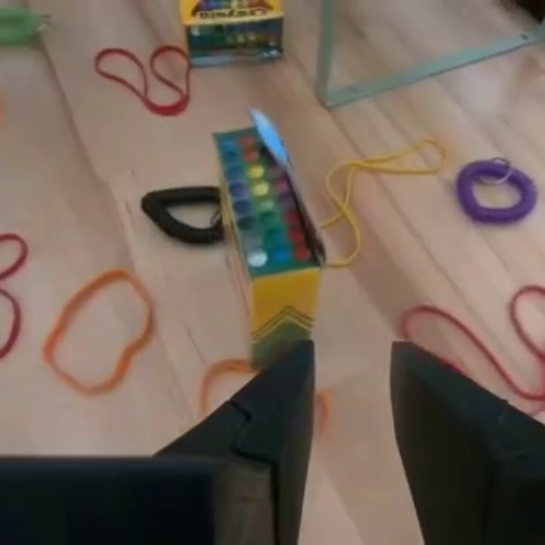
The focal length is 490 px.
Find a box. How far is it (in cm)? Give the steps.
Position in the image: (233, 28)
Edges: (186, 33), (282, 33)
Span in pixels = 282 - 186 = 96 px
Real span ≈ 6.9 cm
Depth = focal length · real span / span in pixels = 490 · 6.9 / 96 = 35.2 cm
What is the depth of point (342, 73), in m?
0.371
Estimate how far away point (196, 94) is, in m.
0.346
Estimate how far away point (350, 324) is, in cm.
27.0
